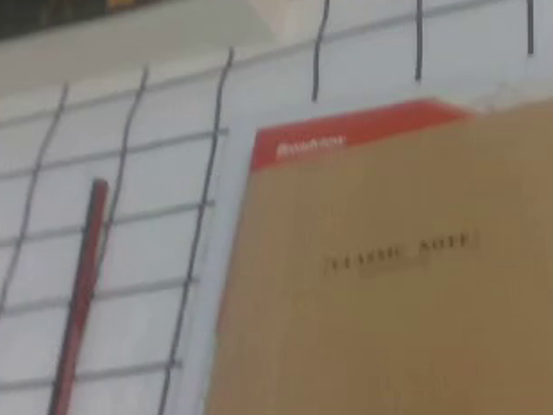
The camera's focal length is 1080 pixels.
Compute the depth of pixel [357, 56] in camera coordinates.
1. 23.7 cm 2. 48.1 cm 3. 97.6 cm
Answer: 2.
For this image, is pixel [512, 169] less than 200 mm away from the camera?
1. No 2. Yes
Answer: 1.
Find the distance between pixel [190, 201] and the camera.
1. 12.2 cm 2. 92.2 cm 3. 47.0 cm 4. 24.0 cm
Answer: 3.
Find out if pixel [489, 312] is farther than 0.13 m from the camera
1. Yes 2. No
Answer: 1.
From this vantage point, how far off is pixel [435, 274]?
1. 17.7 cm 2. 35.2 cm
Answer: 2.
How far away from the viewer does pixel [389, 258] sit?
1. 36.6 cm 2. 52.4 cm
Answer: 1.
